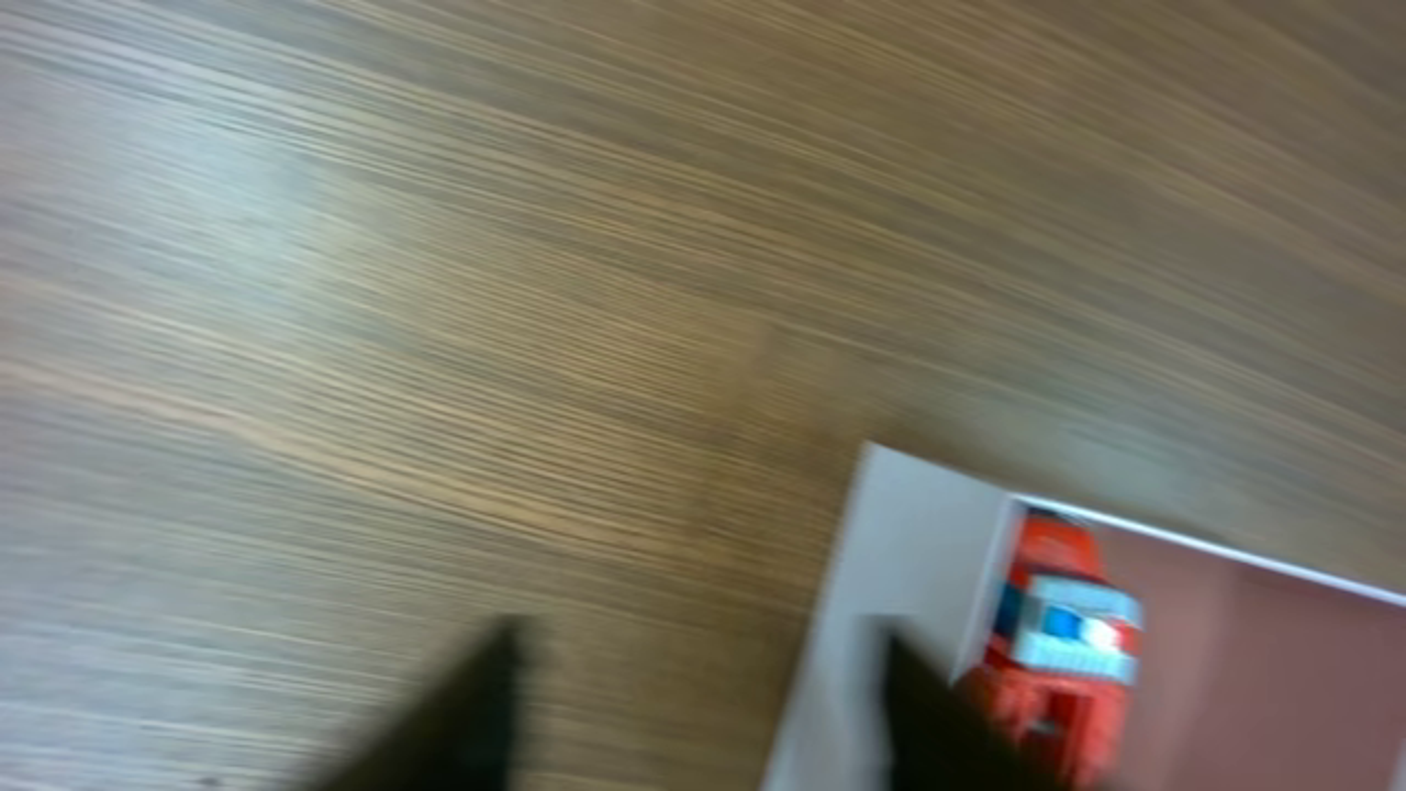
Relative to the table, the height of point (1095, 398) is 0.0 cm.
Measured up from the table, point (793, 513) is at 0.0 cm.
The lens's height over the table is 25.7 cm.
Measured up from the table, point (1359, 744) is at 5.9 cm.
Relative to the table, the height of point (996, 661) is 6.2 cm.
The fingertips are 16.6 cm off the table.
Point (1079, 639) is 7.1 cm above the table.
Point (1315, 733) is 4.4 cm above the table.
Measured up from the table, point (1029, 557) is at 5.5 cm.
